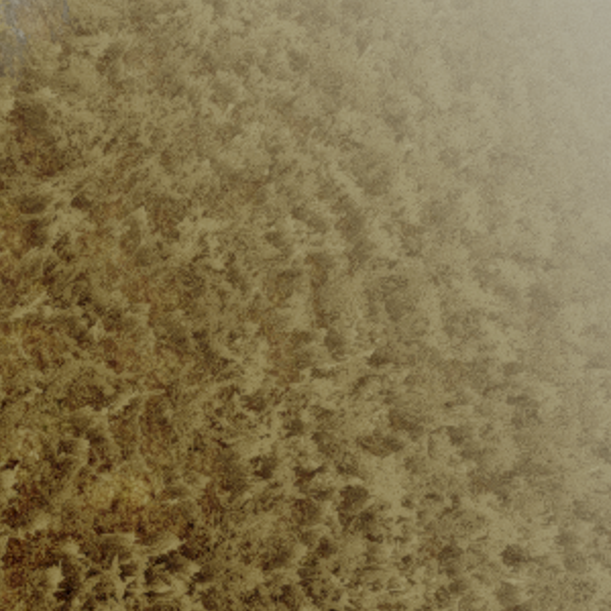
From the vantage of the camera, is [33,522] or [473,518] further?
[473,518]

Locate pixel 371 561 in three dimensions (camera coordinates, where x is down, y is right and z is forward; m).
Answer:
(2.07, 0.51, 5.79)

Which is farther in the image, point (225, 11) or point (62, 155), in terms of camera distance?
point (225, 11)

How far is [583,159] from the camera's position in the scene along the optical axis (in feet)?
39.0

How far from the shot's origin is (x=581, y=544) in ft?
25.0

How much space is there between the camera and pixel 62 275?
446cm

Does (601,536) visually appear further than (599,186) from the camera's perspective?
No

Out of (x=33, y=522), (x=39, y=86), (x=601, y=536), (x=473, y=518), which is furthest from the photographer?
(x=601, y=536)

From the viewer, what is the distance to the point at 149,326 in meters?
5.23

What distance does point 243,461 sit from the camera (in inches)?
203

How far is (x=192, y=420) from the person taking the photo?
4.73 meters

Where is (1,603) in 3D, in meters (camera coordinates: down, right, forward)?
(1.65, -1.73, 3.77)

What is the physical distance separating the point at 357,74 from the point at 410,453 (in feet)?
14.3

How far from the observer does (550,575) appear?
7426 millimetres

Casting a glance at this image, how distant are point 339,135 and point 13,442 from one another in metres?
5.26

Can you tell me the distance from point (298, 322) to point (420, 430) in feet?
6.01

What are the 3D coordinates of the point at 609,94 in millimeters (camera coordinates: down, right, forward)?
(-4671, 6580, 14374)

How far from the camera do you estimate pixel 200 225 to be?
17.0 ft

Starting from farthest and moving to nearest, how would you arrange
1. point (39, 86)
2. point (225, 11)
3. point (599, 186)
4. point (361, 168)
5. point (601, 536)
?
point (599, 186)
point (601, 536)
point (361, 168)
point (225, 11)
point (39, 86)

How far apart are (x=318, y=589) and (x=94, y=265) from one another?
9.52 feet

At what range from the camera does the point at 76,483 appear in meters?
4.35

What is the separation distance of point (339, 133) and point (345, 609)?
4807 mm

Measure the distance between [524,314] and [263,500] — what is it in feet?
16.9
